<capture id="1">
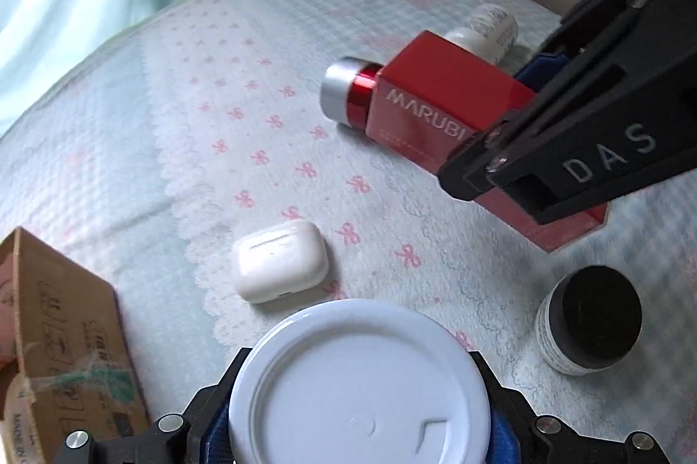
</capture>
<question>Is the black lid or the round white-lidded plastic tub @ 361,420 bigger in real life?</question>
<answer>round white-lidded plastic tub</answer>
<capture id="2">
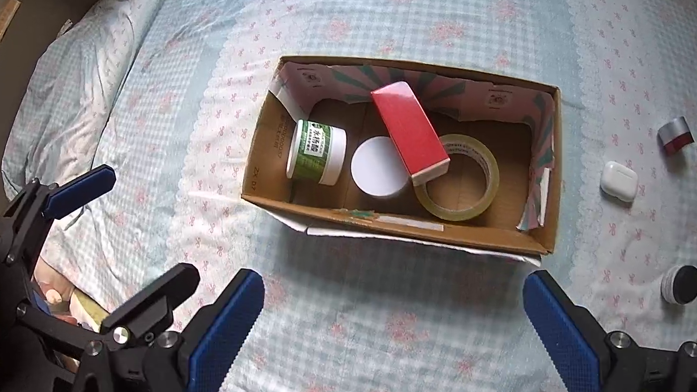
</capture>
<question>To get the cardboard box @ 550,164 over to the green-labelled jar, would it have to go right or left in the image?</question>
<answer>left</answer>
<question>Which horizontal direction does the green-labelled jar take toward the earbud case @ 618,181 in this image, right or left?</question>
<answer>right</answer>
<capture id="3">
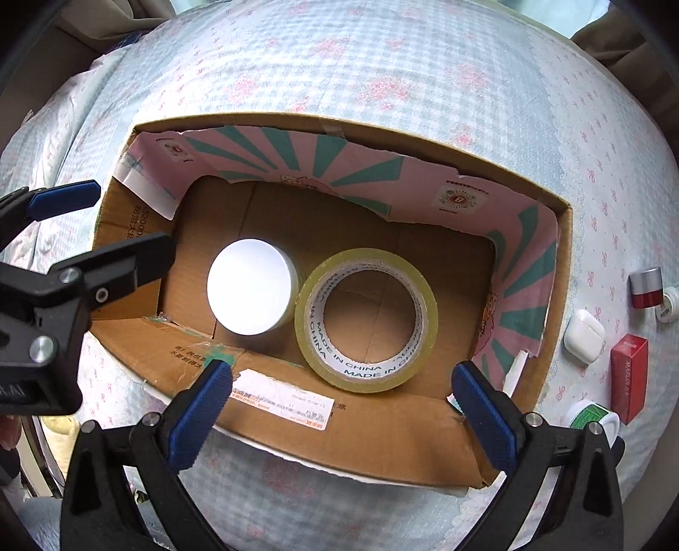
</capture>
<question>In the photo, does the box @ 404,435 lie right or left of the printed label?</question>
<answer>right</answer>
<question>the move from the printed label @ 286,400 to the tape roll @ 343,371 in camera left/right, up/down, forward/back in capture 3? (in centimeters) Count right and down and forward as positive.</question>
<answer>3.6, -1.4, 2.1</answer>
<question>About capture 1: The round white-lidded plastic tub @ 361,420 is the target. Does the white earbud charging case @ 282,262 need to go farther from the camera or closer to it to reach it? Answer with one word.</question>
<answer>closer</answer>
